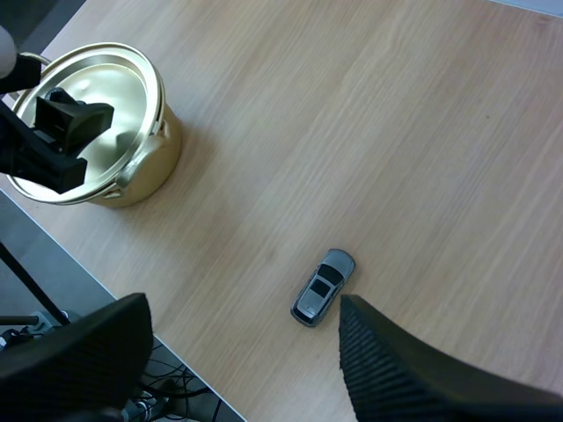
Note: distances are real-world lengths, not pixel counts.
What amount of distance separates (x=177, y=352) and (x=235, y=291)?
75mm

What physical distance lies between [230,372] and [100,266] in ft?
0.579

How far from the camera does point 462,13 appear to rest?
33.8 cm

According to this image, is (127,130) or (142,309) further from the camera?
(127,130)

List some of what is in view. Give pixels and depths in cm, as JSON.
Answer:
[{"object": "pot", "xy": [109, 134], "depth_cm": 30.5}, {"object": "car", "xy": [323, 285], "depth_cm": 26.8}]

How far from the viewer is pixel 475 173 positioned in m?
0.288

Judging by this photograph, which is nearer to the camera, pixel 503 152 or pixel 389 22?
pixel 503 152

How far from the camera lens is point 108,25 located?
465 millimetres

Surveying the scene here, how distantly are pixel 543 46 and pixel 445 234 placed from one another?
20.1 centimetres

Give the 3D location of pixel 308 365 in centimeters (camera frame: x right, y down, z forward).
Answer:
(2.0, 12.2, 27.3)

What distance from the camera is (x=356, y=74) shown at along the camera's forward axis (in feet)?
1.134

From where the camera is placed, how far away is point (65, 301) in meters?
1.205

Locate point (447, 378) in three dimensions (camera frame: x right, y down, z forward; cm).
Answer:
(3.0, 3.1, 6.3)

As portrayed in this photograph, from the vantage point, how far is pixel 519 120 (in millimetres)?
293

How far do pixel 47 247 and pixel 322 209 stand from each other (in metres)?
1.375

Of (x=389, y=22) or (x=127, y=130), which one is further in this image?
(x=389, y=22)

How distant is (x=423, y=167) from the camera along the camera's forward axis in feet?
0.986

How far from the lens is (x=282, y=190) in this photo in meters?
0.326
